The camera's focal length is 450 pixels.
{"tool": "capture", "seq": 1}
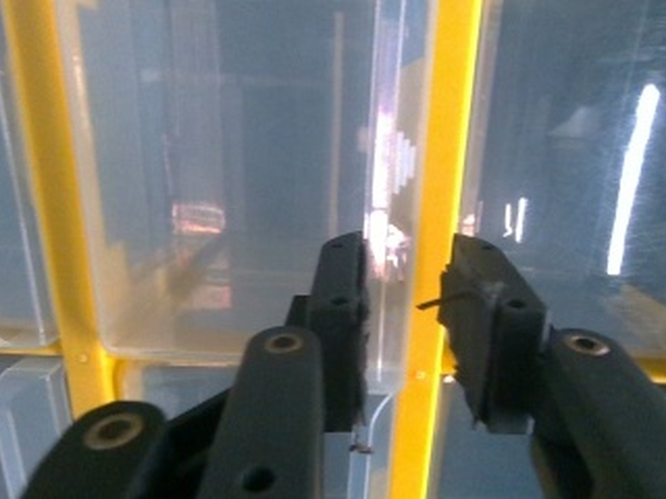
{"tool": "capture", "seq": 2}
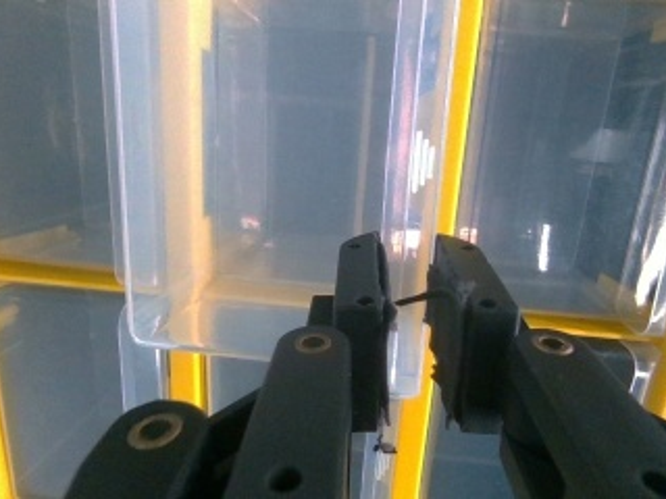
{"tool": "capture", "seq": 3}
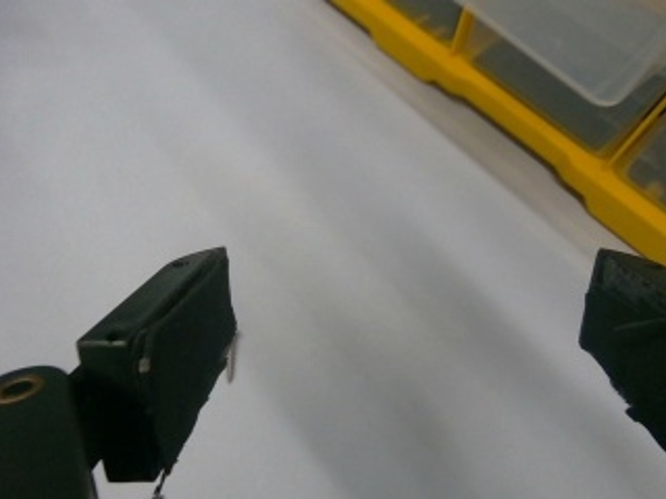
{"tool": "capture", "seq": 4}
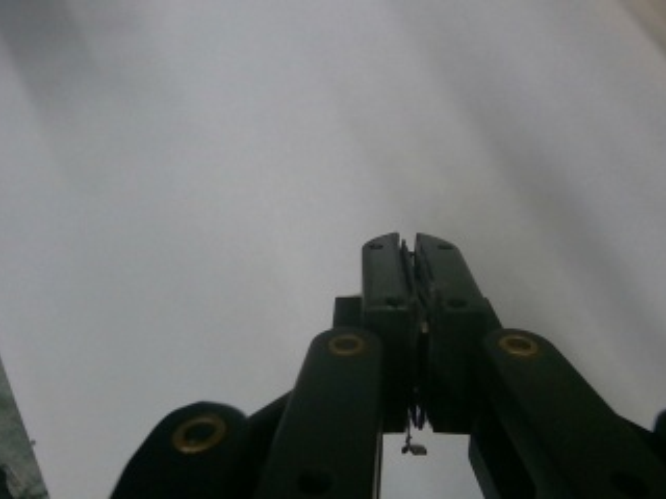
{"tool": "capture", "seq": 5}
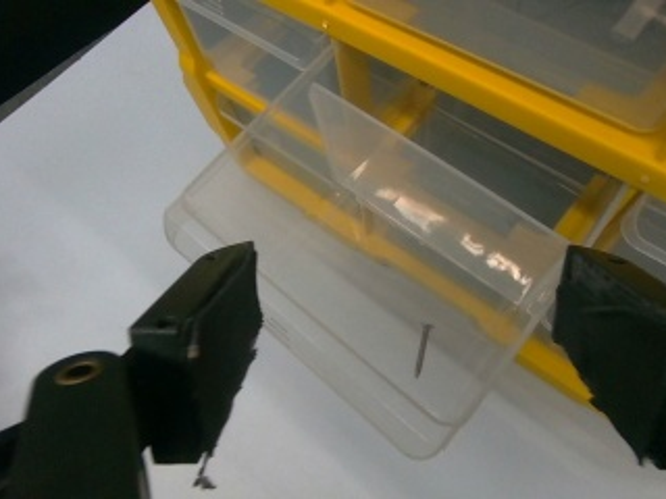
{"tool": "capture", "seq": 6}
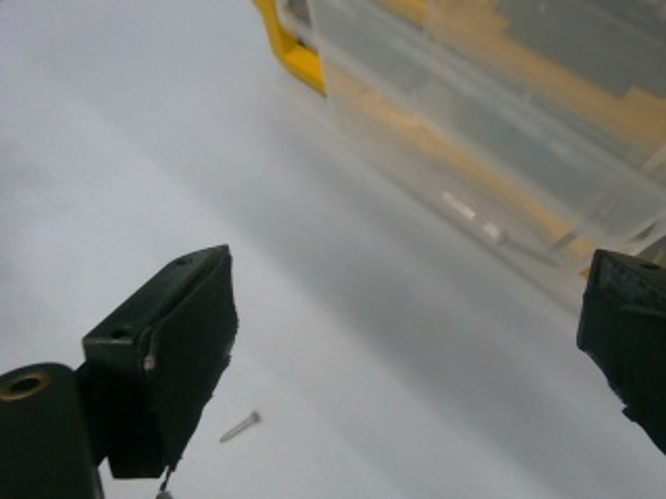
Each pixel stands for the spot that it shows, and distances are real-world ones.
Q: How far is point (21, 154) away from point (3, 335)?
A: about 5.5 in
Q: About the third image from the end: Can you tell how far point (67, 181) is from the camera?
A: about 9.5 in
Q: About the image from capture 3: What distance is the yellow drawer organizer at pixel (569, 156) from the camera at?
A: about 10.2 in
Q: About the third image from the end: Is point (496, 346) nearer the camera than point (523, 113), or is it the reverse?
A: point (496, 346)
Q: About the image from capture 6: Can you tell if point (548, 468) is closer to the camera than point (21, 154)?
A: yes
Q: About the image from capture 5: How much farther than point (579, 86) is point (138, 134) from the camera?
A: about 12.3 in
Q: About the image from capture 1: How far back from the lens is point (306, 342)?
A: about 2.7 in
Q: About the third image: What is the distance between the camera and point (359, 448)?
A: about 8.1 in
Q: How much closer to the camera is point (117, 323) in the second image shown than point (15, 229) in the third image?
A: 2.4 in
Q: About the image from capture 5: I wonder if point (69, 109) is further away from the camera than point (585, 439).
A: yes
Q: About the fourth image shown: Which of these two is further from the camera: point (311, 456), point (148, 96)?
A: point (148, 96)
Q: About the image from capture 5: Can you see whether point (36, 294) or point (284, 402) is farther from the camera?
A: point (36, 294)
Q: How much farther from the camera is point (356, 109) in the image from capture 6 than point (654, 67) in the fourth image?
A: 4.5 in
